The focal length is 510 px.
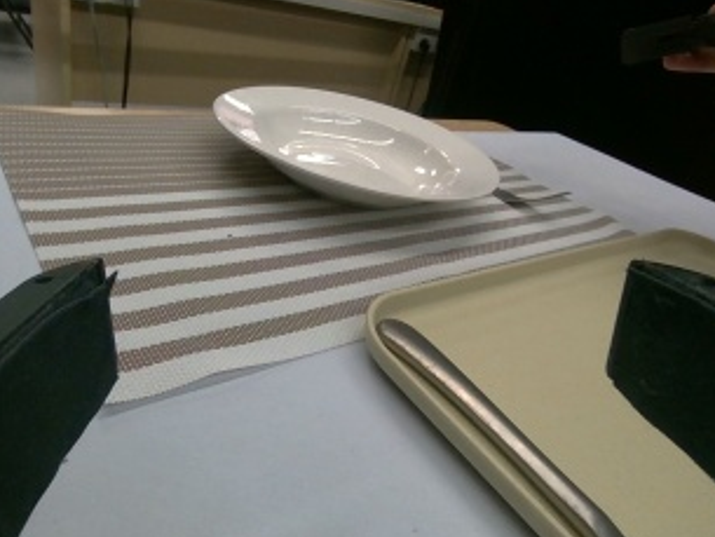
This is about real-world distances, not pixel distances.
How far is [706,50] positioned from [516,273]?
247 mm

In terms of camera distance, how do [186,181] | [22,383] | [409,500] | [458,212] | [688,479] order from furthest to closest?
[458,212] > [186,181] > [688,479] > [409,500] > [22,383]

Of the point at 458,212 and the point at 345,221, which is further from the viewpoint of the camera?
the point at 458,212

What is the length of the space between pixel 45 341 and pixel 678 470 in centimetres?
23.4

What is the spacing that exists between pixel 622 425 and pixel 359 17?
1.750 meters

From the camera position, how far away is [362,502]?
160mm

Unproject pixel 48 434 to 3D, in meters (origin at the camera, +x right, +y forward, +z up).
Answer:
(-0.044, 0.067, -0.024)

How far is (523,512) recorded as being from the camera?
0.164 metres

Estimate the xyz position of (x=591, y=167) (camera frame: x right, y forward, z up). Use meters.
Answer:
(0.272, 0.623, 0.118)

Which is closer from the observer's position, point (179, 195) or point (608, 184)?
point (179, 195)

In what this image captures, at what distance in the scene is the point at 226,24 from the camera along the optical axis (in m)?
1.461

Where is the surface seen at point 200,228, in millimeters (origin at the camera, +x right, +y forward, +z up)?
(-87, 274, 22)

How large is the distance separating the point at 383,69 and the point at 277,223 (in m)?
1.759

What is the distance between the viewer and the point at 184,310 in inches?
8.36

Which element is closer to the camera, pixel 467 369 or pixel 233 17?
pixel 467 369

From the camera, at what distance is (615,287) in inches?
13.55

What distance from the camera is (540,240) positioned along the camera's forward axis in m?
0.389

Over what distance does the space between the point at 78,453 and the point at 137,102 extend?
1484mm

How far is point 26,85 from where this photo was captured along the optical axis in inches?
90.26

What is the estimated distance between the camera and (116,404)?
0.163m

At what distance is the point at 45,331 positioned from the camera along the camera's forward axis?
0.066 meters

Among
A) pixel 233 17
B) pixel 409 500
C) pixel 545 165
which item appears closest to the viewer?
pixel 409 500

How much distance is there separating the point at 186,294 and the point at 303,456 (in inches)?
3.71
